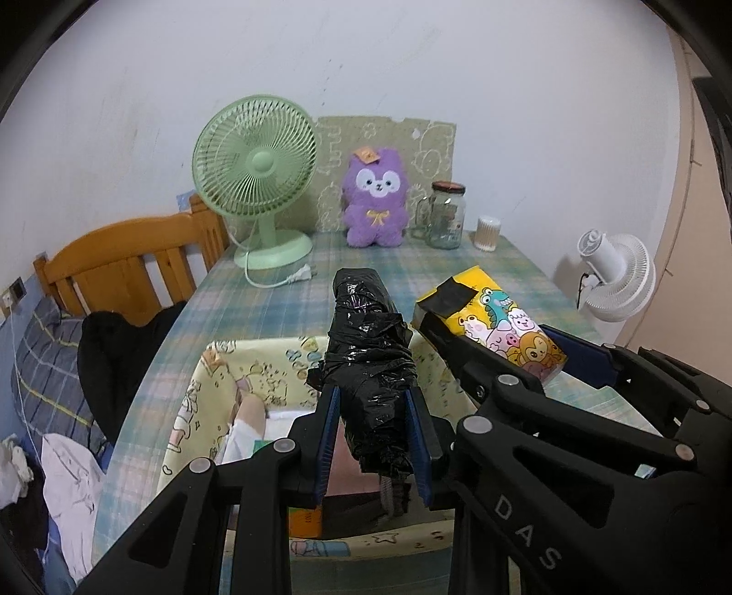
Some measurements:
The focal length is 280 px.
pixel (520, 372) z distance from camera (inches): 3.3
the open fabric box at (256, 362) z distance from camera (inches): 8.6
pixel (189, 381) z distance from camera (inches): 11.6
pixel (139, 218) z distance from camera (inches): 21.2
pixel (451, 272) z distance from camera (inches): 20.0
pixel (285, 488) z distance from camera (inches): 2.4
